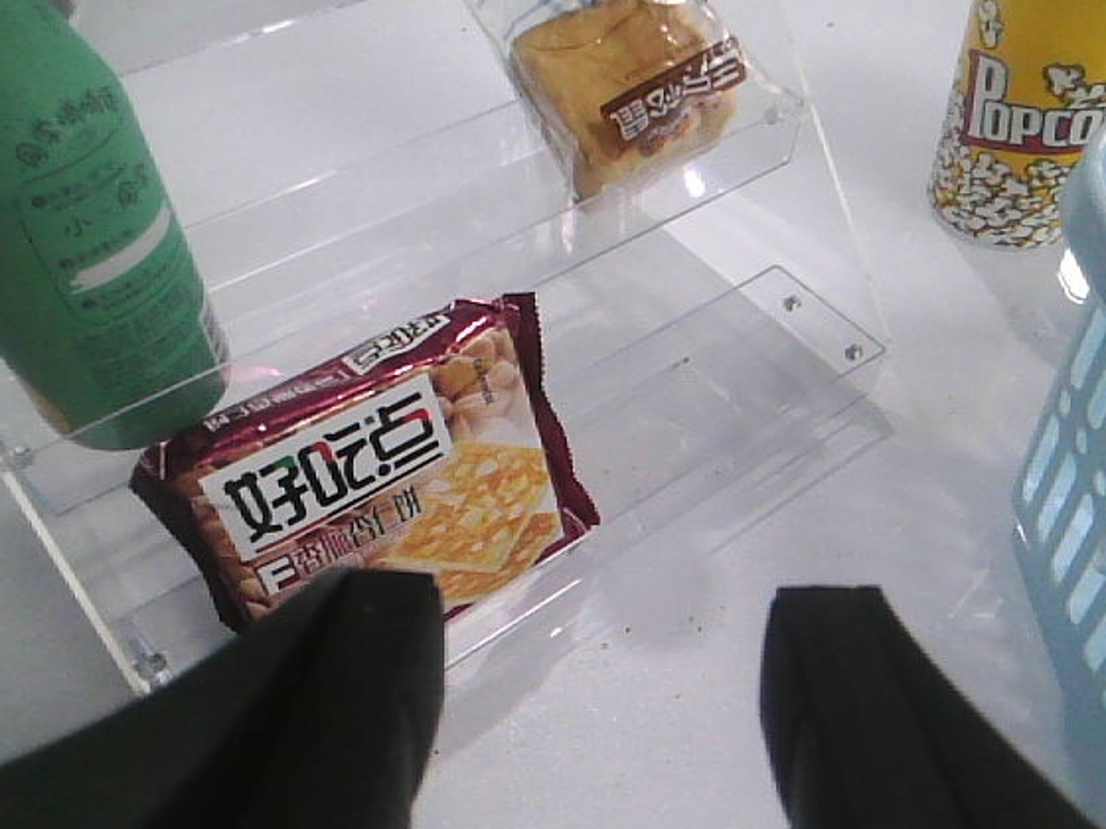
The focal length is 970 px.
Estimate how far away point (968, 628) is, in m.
0.412
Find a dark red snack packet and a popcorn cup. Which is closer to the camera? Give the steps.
Dark red snack packet: pixel (411, 454), depth ≈ 33.9 cm
Popcorn cup: pixel (1057, 60), depth ≈ 47.3 cm
Comparison: 33.9 < 47.3
Answer: dark red snack packet
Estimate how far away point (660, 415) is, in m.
0.486
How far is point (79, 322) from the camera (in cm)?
29.0
